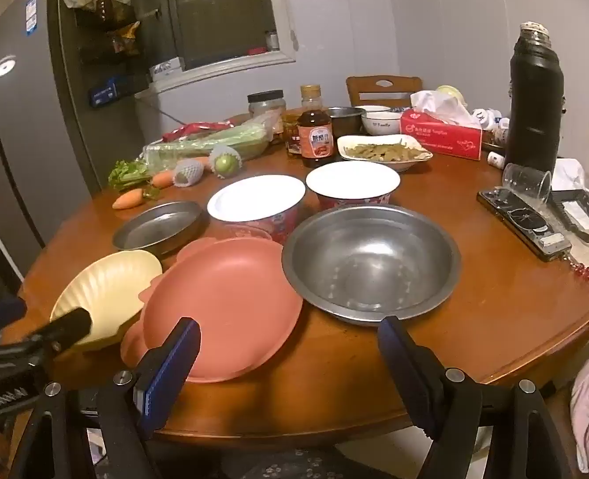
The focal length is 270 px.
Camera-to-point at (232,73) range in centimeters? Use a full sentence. Along the camera's viewing axis, the point at (232,73) is 123.9 cm out.
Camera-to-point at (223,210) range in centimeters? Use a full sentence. Along the camera's viewing axis, the point at (223,210) is 28.8 cm out.
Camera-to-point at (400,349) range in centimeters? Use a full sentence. Along the camera's viewing axis, the point at (400,349) is 8.7 cm out.
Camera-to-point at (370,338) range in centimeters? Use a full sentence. Along the camera's viewing axis, the point at (370,338) is 18.8 cm out.
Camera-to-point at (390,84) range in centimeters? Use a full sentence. Along the camera's viewing axis, the point at (390,84) is 116.7 cm out.
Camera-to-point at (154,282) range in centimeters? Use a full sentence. Along the camera's viewing axis, the point at (154,282) is 22.6 cm out.
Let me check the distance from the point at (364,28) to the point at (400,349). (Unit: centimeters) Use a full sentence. The 3D distance between the point at (364,28) and the point at (400,349) comes to 163.7 cm.
